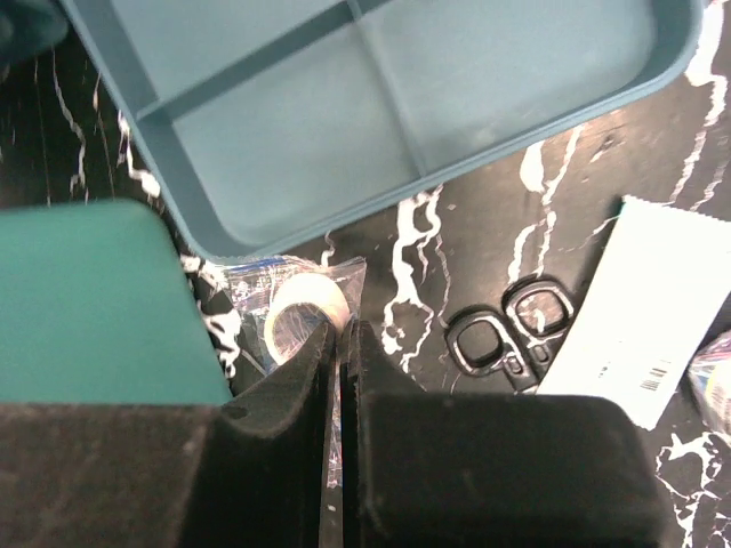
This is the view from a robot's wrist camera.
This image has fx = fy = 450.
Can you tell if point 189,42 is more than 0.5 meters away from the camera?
No

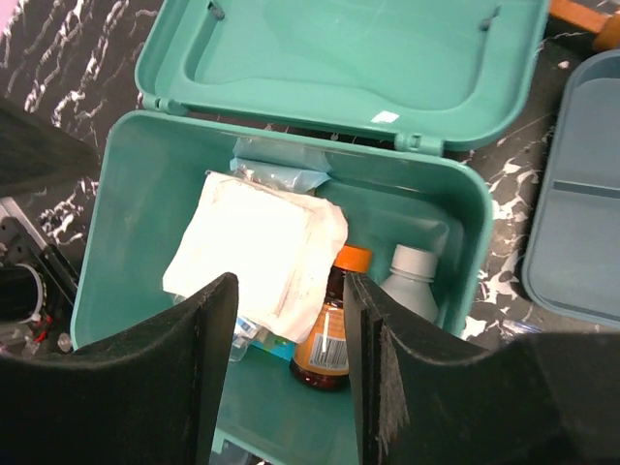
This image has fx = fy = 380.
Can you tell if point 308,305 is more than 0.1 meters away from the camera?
Yes

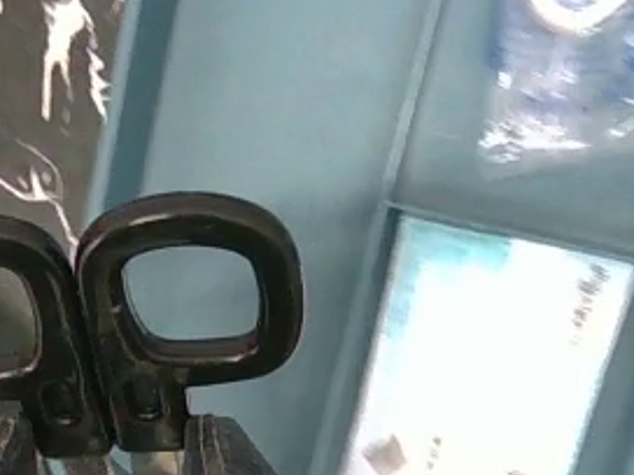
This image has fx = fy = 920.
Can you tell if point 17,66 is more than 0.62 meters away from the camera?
No

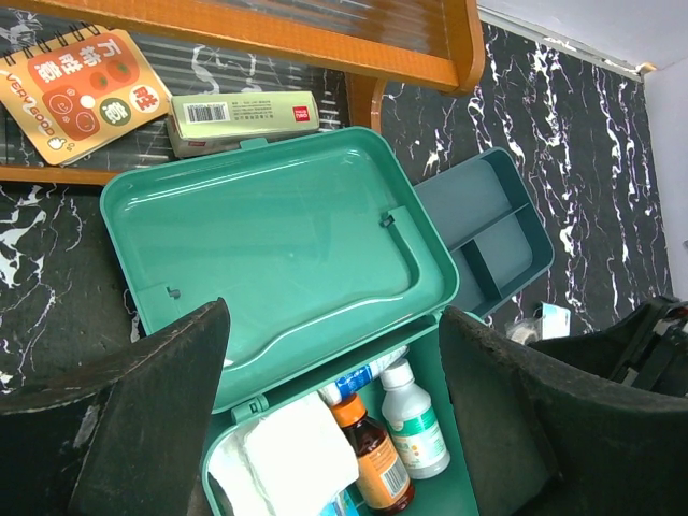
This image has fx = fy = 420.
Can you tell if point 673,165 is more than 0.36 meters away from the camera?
Yes

